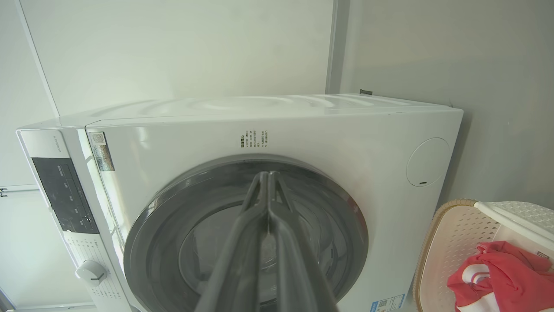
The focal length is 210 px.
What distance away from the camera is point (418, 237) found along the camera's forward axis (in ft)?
1.808

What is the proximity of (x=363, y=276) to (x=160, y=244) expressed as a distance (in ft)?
1.694

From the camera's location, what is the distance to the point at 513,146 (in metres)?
0.382

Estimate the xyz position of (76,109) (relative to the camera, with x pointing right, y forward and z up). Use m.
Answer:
(-0.850, 0.895, 0.200)

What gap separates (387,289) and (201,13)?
3.863 feet

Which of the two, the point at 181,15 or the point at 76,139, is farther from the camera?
the point at 181,15

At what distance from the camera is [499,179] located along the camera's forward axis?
0.411 metres

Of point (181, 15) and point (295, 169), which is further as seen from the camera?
point (181, 15)

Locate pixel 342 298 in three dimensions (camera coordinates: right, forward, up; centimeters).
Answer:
(18.0, 55.3, -39.1)

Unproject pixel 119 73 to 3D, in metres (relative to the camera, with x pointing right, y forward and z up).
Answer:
(-0.651, 0.894, 0.342)

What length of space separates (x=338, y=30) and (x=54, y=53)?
118.6cm

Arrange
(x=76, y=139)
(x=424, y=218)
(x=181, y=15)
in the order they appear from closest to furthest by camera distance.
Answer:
(x=76, y=139), (x=424, y=218), (x=181, y=15)

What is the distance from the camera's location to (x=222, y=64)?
3.127 ft

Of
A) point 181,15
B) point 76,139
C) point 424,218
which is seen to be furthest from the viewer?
point 181,15

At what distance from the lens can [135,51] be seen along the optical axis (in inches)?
34.58

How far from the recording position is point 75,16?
31.45 inches

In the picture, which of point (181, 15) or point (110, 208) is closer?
point (110, 208)

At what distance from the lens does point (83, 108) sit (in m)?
0.898

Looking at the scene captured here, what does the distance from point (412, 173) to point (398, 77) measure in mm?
374

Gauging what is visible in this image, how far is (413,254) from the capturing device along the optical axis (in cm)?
56.9

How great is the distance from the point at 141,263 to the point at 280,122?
0.380 m

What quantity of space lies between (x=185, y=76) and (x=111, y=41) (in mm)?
296

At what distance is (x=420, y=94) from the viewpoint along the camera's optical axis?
2.014ft
